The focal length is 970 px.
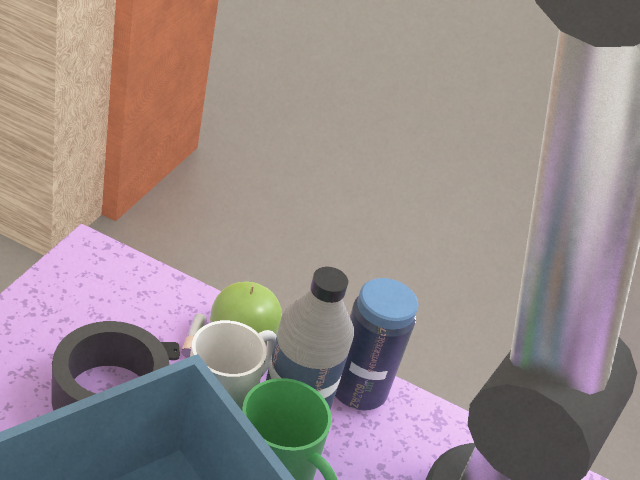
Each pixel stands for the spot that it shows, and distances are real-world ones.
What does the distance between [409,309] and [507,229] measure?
5.196 ft

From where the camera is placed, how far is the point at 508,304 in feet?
7.243

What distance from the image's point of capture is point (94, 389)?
0.914 metres

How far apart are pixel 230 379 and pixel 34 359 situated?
8.59 inches

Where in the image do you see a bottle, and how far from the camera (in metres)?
(315,335), 0.820 metres

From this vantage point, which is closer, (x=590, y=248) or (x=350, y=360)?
(x=590, y=248)

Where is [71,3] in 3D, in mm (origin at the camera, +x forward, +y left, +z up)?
(1687, 431, 410)

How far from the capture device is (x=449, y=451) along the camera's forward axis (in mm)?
898

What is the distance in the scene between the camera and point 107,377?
928 mm

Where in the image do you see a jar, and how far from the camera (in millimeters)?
(377, 342), 889 millimeters

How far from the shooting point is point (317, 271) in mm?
815

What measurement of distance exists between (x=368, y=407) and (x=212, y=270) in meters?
1.188

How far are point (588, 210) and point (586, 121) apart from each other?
0.063 metres

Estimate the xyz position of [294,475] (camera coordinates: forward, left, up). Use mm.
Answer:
(815, 21, -197)

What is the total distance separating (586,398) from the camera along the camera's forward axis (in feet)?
2.368

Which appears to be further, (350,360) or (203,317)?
(203,317)

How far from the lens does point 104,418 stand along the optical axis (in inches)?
30.47

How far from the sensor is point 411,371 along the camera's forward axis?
1.992 metres

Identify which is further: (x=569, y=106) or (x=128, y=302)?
(x=128, y=302)
